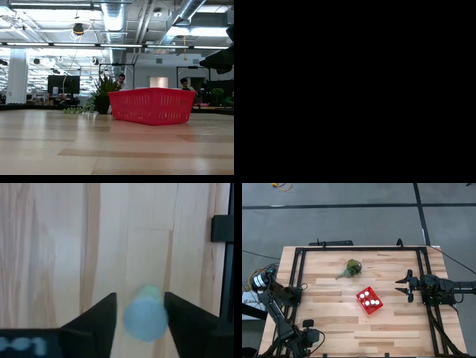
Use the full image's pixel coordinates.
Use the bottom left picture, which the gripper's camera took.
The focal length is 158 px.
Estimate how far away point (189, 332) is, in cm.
7.1
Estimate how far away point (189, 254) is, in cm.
17.9
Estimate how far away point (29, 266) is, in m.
0.16
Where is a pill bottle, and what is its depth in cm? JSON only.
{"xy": [146, 317], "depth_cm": 9.2}
